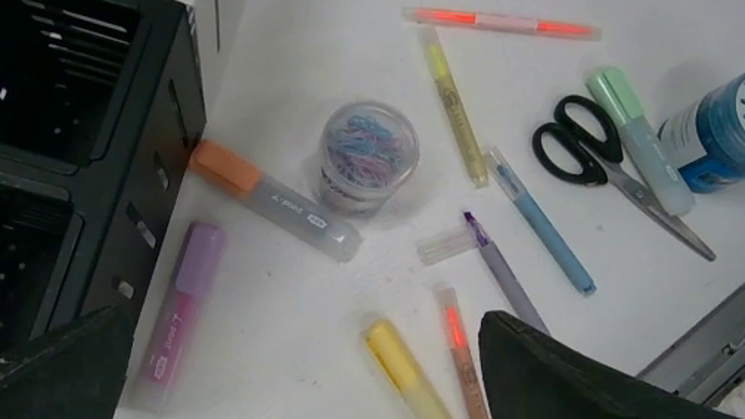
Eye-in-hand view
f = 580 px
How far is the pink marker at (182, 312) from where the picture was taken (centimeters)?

34.0 centimeters

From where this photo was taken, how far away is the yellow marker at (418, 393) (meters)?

0.345 meters

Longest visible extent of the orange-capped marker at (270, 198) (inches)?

4.7 inches

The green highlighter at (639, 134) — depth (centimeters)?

40.3 centimeters

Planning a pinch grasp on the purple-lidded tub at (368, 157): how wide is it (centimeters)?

5.8 centimeters

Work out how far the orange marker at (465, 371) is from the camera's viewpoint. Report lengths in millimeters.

361 millimeters

